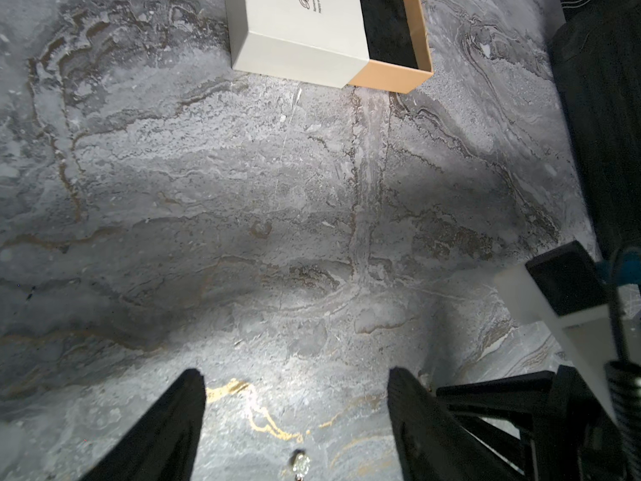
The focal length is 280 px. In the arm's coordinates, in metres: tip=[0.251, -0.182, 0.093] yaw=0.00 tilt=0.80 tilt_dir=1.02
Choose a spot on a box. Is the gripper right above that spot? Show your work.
Box: pixel (327, 34)
Spot straight below the gripper: (229, 342)
Error right in the picture ≈ 0.046 m
Error up in the picture ≈ 0.184 m
Picture right, in the arm's axes = (cos(yaw), sin(yaw)) = (cos(0.00), sin(0.00)) = (1.000, 0.000)
Picture up, in the arm's axes = (-sin(yaw), cos(yaw)) = (0.000, 1.000)
Move = error right * picture right + error up * picture up = 0.046 * (1.000, 0.000) + 0.184 * (0.000, 1.000) = (0.046, 0.184) m
Target = tip + move = (0.251, -0.182) + (0.046, 0.184) = (0.297, 0.002) m
Distance to move = sqrt(0.046^2 + 0.184^2) = 0.190 m
Lined up (within 0.02 m)? 0.190 >= 0.02, so no
